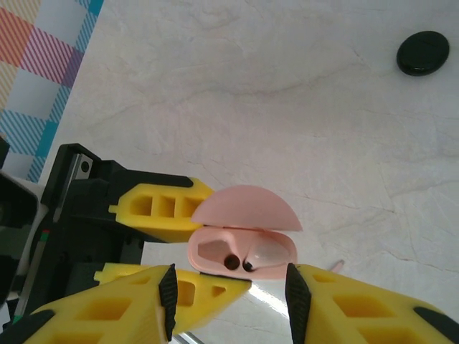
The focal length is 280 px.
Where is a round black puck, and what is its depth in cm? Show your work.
Position in the image: (423, 53)
Endpoints: (422, 31), (422, 75)
Size in pixels = 75 - 31 = 44 px
True size ≈ 4.8 cm
Depth = focal length * true size / size in pixels = 280 * 4.8 / 44 = 30.5 cm
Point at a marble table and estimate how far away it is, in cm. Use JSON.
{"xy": [287, 107], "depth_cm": 38.8}
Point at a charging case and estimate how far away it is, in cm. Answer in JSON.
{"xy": [242, 252], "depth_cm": 12.1}
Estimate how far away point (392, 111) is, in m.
0.332
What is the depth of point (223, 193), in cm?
12.0
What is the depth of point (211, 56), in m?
0.449
